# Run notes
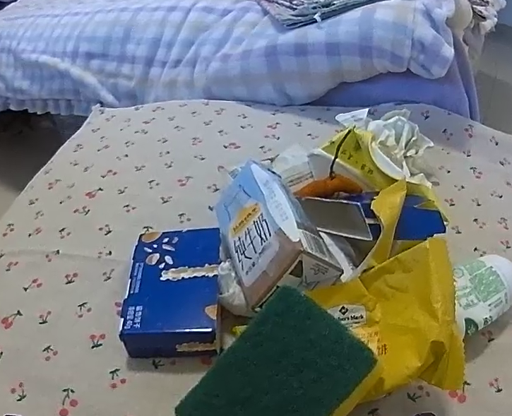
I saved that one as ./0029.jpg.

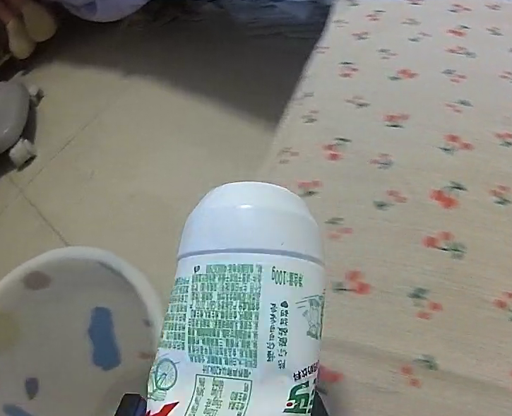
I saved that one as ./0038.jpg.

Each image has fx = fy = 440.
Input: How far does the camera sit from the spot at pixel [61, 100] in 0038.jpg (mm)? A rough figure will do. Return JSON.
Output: {"result_mm": 1100}
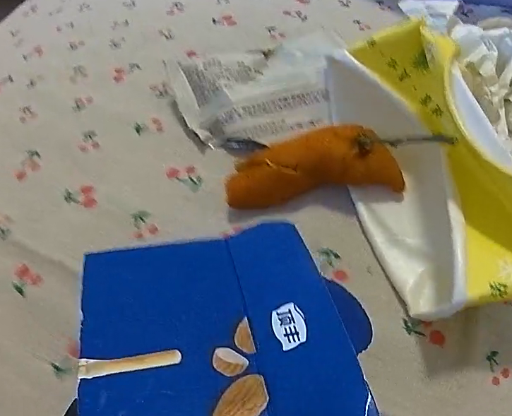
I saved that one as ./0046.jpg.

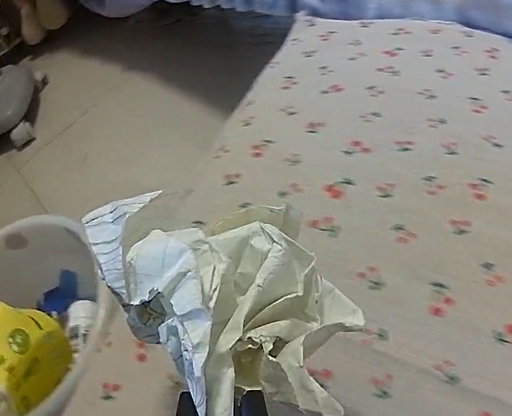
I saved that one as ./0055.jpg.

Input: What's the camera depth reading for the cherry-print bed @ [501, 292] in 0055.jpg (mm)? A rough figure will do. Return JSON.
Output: {"result_mm": 192}
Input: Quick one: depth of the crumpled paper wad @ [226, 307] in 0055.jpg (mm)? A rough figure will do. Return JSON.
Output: {"result_mm": 117}
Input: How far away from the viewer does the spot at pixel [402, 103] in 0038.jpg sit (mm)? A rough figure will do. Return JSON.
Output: {"result_mm": 253}
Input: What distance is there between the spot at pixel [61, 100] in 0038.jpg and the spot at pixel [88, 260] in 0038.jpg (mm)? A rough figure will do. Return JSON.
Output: {"result_mm": 993}
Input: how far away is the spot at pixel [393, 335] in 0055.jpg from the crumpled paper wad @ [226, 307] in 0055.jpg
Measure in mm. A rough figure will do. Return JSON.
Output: {"result_mm": 110}
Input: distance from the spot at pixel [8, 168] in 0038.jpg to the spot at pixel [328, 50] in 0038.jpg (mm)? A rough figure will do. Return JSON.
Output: {"result_mm": 950}
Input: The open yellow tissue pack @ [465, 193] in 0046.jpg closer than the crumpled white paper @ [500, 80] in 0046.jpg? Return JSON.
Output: {"result": true}
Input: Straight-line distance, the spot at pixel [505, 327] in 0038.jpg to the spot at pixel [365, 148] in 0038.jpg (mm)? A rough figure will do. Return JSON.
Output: {"result_mm": 126}
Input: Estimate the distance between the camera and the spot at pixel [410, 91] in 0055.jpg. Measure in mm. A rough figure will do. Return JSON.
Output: {"result_mm": 299}
